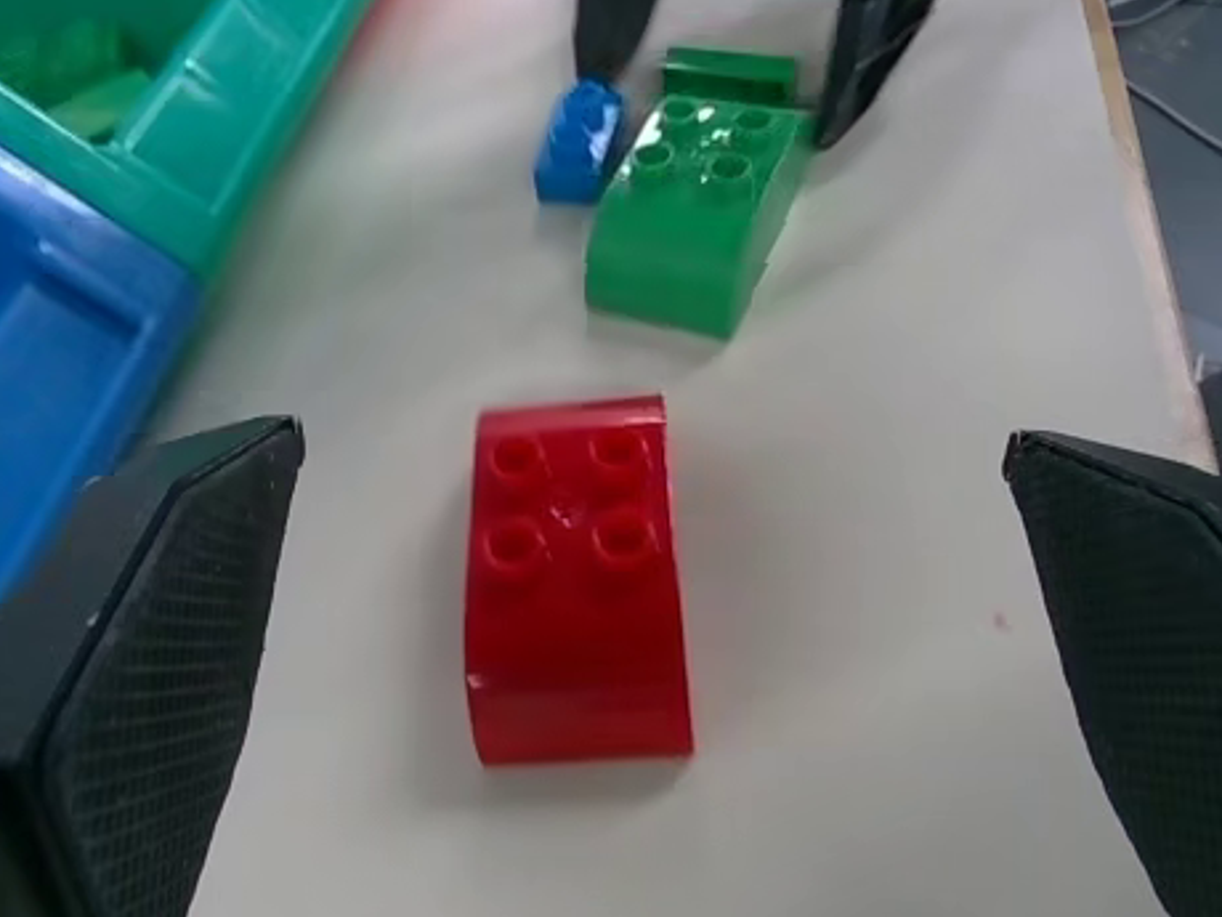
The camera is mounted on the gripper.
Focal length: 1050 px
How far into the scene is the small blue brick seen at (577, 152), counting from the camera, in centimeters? About 23.8 centimeters.
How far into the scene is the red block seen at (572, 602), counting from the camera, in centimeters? About 15.1 centimeters.
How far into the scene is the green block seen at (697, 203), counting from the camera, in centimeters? About 20.8 centimeters.
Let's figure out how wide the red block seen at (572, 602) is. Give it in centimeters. About 3.1 centimeters.
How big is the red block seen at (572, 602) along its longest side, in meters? About 0.056 meters.
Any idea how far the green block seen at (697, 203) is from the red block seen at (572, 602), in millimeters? About 92 millimeters.
